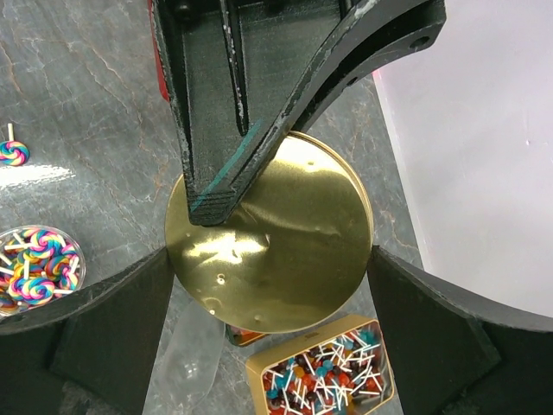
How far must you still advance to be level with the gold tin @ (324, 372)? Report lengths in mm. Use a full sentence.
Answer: The fingertips would draw even with the gold tin @ (324, 372) after a forward move of 45 millimetres.
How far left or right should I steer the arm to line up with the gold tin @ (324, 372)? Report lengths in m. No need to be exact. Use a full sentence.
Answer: The horizontal offset in the image from the tool tip to the gold tin @ (324, 372) is 0.07 metres right.
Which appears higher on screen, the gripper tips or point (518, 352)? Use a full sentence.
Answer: The gripper tips are higher in the 2D image.
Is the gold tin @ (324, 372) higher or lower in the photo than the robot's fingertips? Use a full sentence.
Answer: In the photo, the gold tin @ (324, 372) appears lower than the robot's fingertips.
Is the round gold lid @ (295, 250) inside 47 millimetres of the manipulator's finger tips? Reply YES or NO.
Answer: YES
